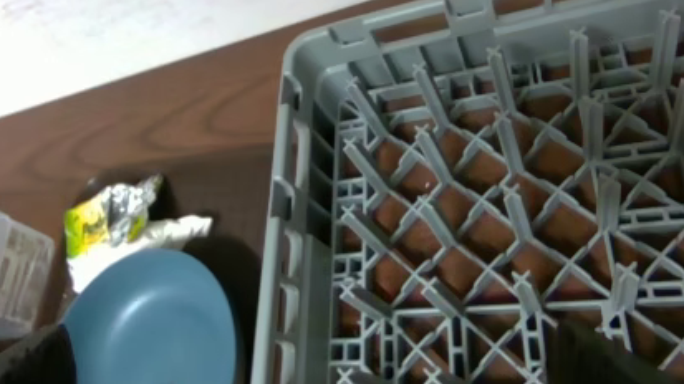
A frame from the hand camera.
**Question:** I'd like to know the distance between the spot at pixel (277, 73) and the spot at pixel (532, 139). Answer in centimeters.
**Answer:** 28.2 cm

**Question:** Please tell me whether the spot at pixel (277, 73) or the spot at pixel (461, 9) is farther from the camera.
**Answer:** the spot at pixel (277, 73)

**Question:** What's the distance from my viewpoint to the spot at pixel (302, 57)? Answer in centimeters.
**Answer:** 44.5 cm

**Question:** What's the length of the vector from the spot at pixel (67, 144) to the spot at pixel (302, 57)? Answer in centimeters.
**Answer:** 39.7 cm

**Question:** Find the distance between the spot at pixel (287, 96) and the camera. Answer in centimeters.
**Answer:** 42.8 cm

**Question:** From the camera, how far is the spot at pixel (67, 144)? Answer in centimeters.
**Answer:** 67.3 cm

